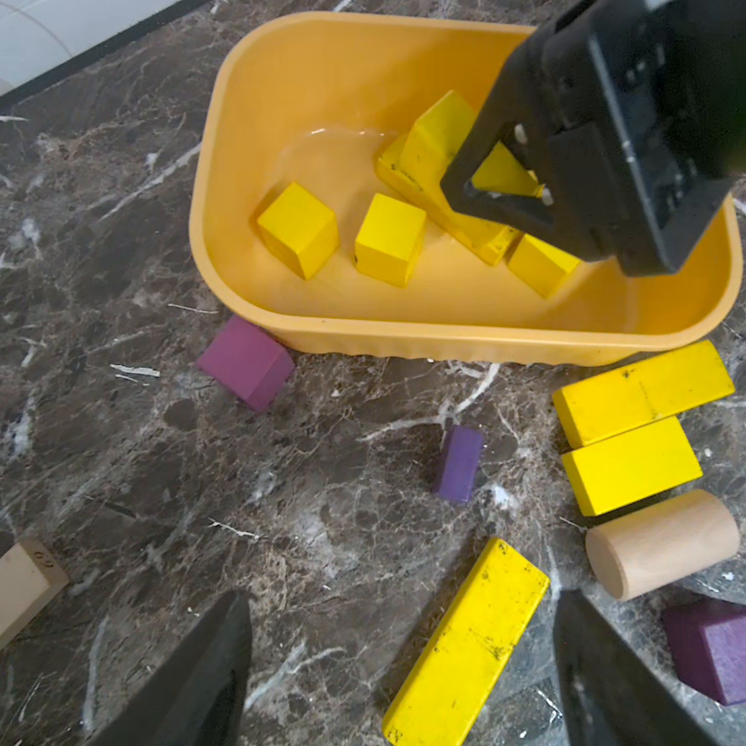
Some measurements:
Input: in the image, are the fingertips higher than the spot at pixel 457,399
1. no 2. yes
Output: 1.
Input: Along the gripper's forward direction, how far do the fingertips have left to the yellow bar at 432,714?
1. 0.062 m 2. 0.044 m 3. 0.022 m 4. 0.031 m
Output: 2.
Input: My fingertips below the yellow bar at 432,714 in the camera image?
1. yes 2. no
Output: 2.
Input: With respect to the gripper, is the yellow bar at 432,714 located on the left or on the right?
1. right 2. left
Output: 1.
